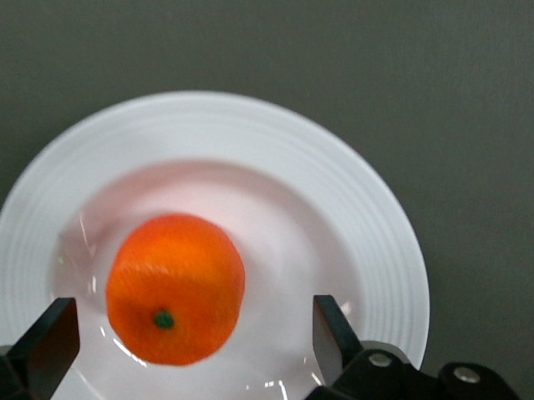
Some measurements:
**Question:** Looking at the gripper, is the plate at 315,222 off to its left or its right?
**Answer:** Relative to the end effector, the plate at 315,222 falls on the right.

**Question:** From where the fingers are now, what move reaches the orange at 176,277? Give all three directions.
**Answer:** Using the gripper's own axes, the move from the fingertips to the orange at 176,277 is 9mm left, 16mm up and 7mm forward.

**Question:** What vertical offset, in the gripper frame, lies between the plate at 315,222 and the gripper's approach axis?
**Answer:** Seen from the wrist camera, the plate at 315,222 sits off the gripper axis vertically, at 34mm up.

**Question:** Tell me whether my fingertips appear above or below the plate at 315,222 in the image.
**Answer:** The fingertips appear below the plate at 315,222 in the image.

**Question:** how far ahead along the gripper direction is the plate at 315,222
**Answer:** Moving straight along its axis, the tool tip reaches the level of the plate at 315,222 after 36mm.

